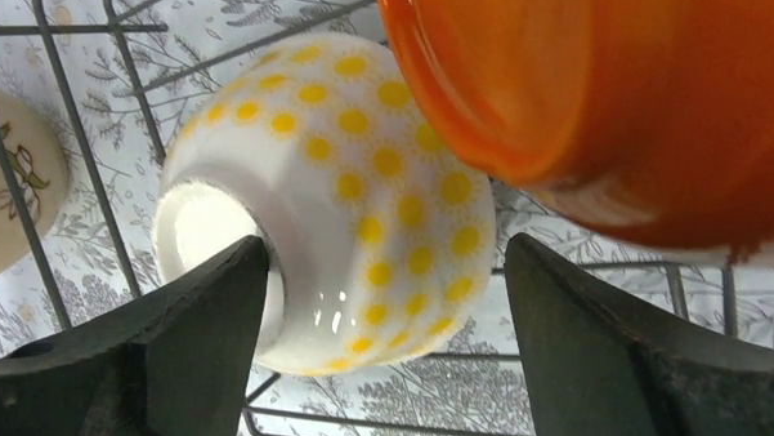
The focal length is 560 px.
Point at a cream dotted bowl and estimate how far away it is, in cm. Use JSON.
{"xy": [313, 167], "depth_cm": 14.2}
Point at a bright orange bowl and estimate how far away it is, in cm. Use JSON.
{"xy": [658, 16], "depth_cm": 5.2}
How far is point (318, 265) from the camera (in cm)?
14.1
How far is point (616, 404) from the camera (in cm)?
7.6
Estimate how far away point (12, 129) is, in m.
0.278
